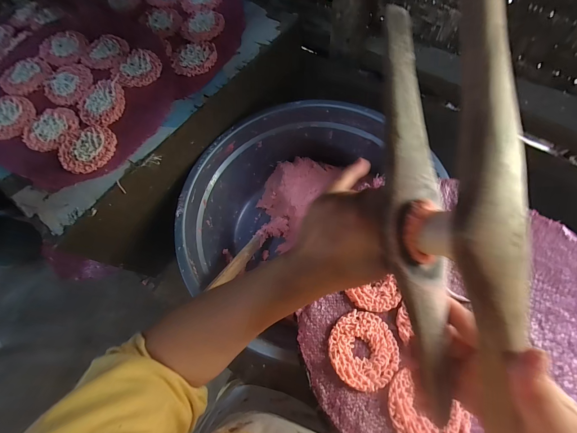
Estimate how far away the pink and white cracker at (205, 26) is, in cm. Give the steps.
Opposite edges: (181, 26), (224, 26)
Actual size: about 7.7 cm
Size in the image = 224 - 181 = 43 px
Focal length: about 260 px
Depth = focal length * actual size / size in the image = 260 * 7.7 / 43 = 46.6 cm
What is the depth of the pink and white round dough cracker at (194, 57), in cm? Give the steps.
Opposite edges: (170, 59), (217, 59)
Actual size: about 7.7 cm
Size in the image = 217 - 170 = 47 px
Depth = focal length * actual size / size in the image = 260 * 7.7 / 47 = 42.6 cm
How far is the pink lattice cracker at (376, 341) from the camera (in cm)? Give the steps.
Opposite edges: (364, 311), (365, 392)
Actual size: about 9.4 cm
Size in the image = sqrt((365 - 364)^2 + (392 - 311)^2) = 81 px
Depth = focal length * actual size / size in the image = 260 * 9.4 / 81 = 30.2 cm
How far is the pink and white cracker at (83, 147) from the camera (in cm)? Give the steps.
Opposite edges: (58, 149), (116, 149)
Actual size: about 8.5 cm
Size in the image = 116 - 58 = 58 px
Depth = focal length * actual size / size in the image = 260 * 8.5 / 58 = 38.1 cm
